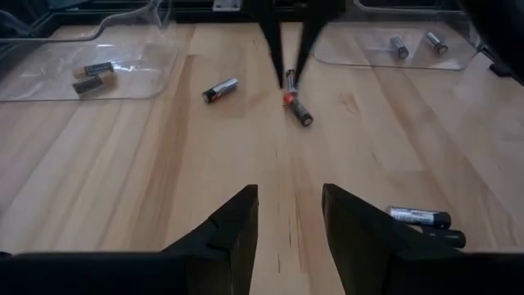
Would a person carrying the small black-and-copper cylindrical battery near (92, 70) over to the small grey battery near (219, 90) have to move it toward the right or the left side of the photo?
right
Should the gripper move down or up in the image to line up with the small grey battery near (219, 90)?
up
